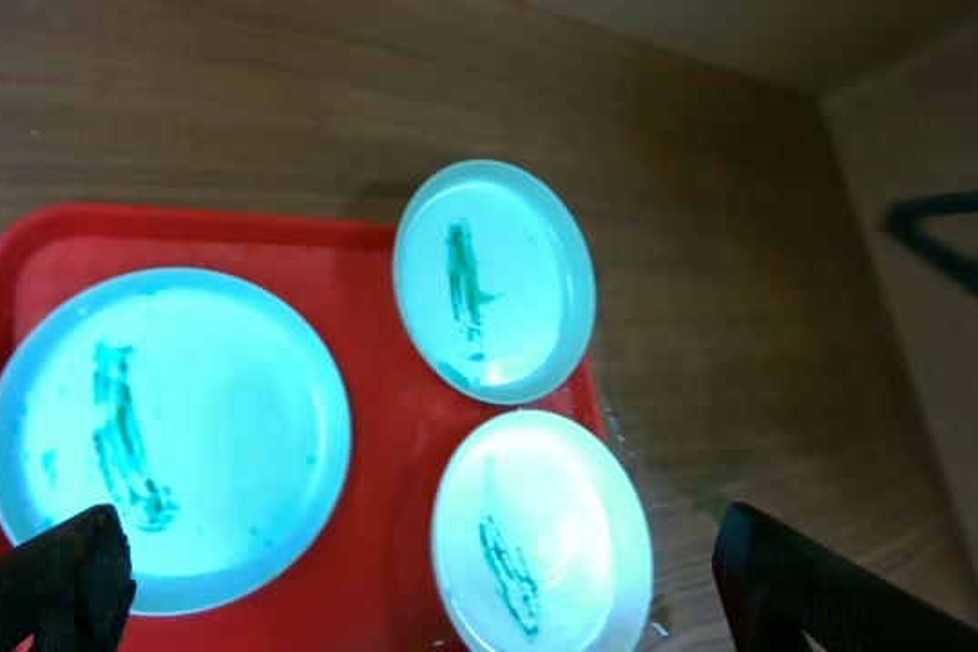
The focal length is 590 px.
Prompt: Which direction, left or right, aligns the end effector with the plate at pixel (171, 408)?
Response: Left.

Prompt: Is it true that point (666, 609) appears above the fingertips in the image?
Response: No.

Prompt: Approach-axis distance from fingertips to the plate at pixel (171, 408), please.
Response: Approx. 20.8 centimeters.

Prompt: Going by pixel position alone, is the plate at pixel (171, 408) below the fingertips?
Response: No.

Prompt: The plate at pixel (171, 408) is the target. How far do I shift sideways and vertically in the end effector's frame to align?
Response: 14.4 centimeters to the left, 11.6 centimeters down.

